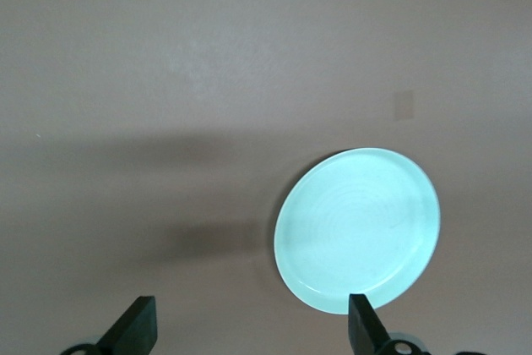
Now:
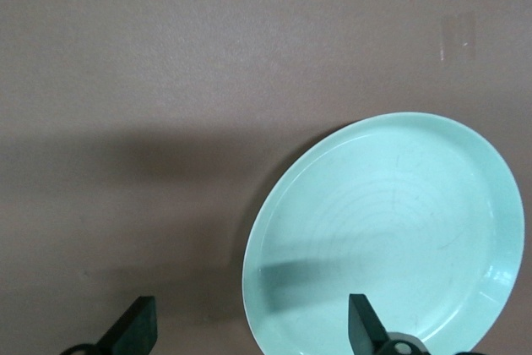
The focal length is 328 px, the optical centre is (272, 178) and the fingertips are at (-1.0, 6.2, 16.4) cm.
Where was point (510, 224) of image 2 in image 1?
[432, 215]
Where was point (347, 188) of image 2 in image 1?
[336, 188]
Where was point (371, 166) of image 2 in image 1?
[350, 176]
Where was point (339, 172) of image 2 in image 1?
[332, 178]
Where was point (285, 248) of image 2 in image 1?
[298, 221]
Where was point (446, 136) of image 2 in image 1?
[394, 162]
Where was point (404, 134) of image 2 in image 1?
[370, 159]
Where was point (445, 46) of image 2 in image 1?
[395, 109]
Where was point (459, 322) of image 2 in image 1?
[402, 274]
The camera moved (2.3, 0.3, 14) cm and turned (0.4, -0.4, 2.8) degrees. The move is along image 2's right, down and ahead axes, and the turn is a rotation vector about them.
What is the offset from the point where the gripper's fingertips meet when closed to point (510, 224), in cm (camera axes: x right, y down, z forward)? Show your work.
Match in image 1: (432, 215)
Lens distortion: small
Corrected for the turn = (432, 215) rotated by (-0.4, 0.4, -2.8) degrees = (437, 209)
Shift in x = 437 - 510 = -73 px
Pixels from centre = 437 - 272 = 165 px
Depth = (focal length × move right - pixels from centre × move ahead) / shift = (328 × 2.3 - 165 × 14) / (-73) = (754.4 - 2310) / (-73) = -1555.6 / (-73) = 21.3 cm
Right of the camera ≈ 15.6 cm
Down from the camera ≈ 3.0 cm
Offset = (right, down, depth) - fingertips = (15.6, 3.0, 21.3) - (-1.0, 6.2, 16.4) = (16.6, -3.2, 4.9) cm
Between the fingers? no
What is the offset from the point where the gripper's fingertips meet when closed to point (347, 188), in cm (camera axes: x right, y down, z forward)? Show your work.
Match in image 1: (336, 188)
Lens distortion: small
Corrected for the turn = (336, 188) rotated by (-0.4, 0.4, -2.8) degrees = (339, 187)
Shift in x = 339 - 347 = -8 px, too small to triangulate
Estimated depth ≈ 19.0 cm
Right of the camera = (x - centre x) × depth / focal length = (347 - 272) × 19.0 / 328 = 4.3 cm
Down from the camera = (y - centre y) × depth / focal length = (188 - 178) × 19.0 / 328 = 0.6 cm
Offset = (right, down, depth) - fingertips = (4.3, 0.6, 19.0) - (-1.0, 6.2, 16.4) = (5.3, -5.6, 2.6) cm
Between the fingers? no
